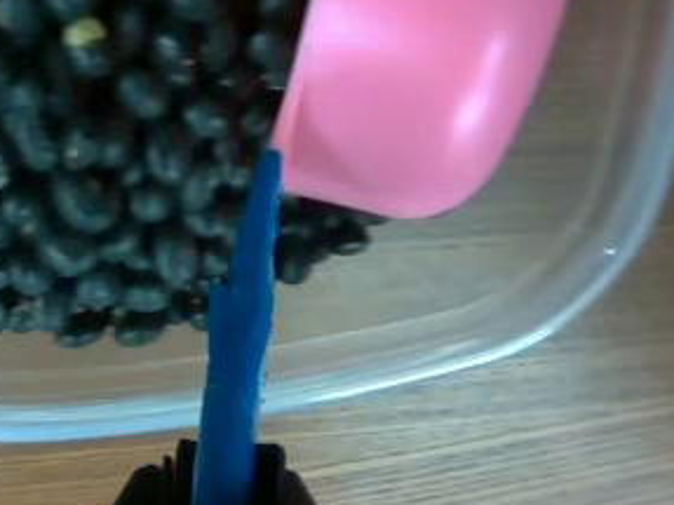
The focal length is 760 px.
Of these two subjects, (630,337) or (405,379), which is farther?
(630,337)

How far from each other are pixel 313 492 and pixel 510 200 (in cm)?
12.4

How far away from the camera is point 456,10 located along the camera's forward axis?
0.136 meters

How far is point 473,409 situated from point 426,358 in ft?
0.115

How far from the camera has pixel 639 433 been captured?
1.072 ft

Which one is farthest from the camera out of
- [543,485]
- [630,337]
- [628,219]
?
[543,485]

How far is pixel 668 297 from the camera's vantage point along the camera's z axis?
0.292 m

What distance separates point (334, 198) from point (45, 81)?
6.4 centimetres

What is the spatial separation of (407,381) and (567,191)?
0.081 metres

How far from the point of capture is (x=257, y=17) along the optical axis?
13.5cm

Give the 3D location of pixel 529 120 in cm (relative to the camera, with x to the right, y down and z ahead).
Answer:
(5.5, -3.9, 23.2)

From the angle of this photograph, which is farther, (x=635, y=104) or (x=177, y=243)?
(x=635, y=104)

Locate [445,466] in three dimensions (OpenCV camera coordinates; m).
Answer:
(0.039, 0.079, 0.296)

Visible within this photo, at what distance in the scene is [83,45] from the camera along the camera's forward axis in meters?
0.112

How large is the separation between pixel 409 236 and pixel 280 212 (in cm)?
8.5

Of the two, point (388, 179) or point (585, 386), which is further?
point (585, 386)

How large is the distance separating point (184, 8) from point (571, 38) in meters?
0.137

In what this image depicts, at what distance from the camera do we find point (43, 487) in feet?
0.772

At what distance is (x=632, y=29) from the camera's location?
9.04 inches

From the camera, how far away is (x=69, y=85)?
0.114 meters

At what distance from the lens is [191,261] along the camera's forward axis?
146mm

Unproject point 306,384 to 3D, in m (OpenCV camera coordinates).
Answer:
(-0.011, 0.043, 0.252)

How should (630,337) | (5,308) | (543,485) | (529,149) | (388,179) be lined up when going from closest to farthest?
1. (5,308)
2. (388,179)
3. (529,149)
4. (630,337)
5. (543,485)
